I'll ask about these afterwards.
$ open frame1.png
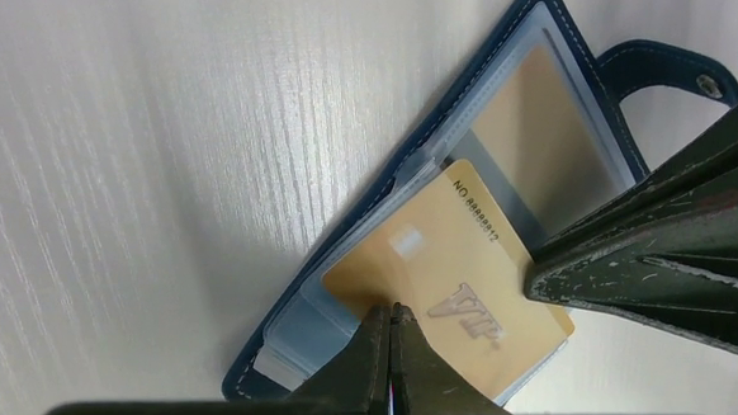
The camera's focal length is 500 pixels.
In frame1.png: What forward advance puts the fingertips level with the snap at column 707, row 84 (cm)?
Approx. 7.3 centimetres
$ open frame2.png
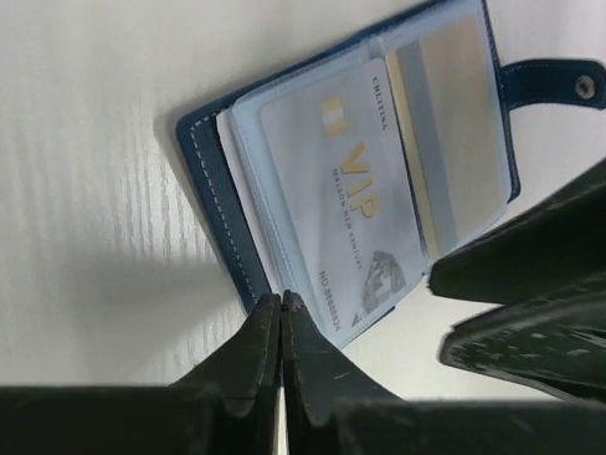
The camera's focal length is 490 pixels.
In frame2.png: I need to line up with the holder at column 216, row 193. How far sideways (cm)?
2.0 centimetres to the left
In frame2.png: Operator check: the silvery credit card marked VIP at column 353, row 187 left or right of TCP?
Right
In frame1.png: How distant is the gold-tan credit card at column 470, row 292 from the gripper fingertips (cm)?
Approx. 2.8 centimetres
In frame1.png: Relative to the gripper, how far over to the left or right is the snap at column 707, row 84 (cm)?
10.8 centimetres to the right
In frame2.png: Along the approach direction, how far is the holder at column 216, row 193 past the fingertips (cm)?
Approx. 2.7 centimetres
